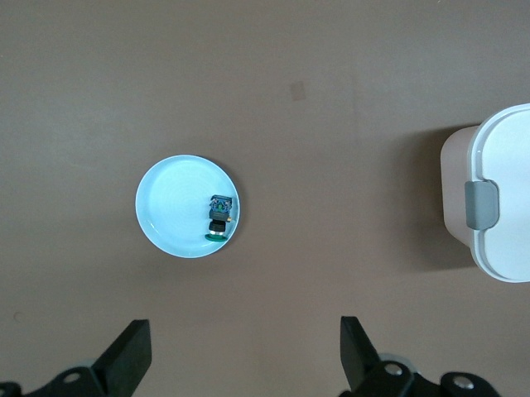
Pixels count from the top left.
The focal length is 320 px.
the small green-capped switch @ (x=219, y=216) fingertip range ... 0.394 m
fingertips to the white lidded box @ (x=497, y=198) ... 0.394 m
